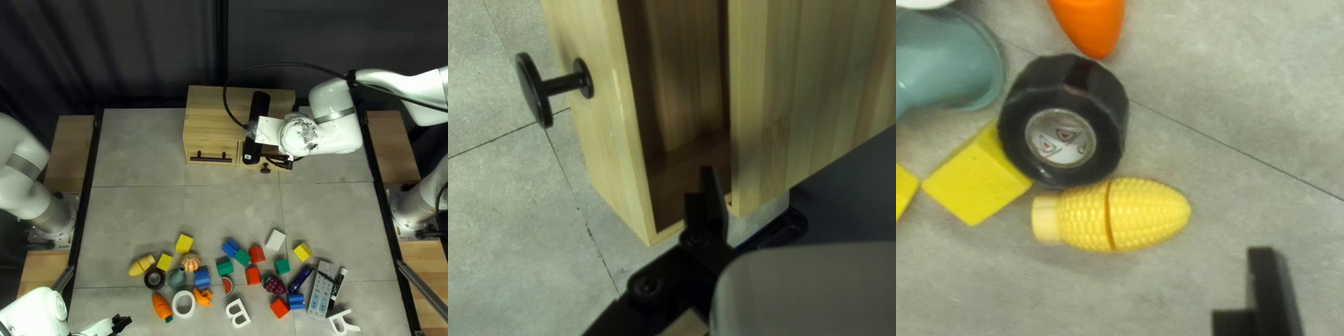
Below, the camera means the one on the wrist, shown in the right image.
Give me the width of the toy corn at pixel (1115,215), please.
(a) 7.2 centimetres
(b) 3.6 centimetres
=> b
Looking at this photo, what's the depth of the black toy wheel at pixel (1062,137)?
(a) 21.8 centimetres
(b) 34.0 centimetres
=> b
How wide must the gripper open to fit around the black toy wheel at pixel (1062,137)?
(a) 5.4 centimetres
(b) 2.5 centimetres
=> a
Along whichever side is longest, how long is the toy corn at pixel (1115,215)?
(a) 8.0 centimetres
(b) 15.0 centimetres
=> a
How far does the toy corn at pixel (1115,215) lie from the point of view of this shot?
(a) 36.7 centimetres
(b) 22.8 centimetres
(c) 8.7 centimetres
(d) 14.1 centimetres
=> a
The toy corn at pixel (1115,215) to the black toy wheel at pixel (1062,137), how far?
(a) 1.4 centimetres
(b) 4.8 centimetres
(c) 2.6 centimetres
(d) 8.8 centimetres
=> b
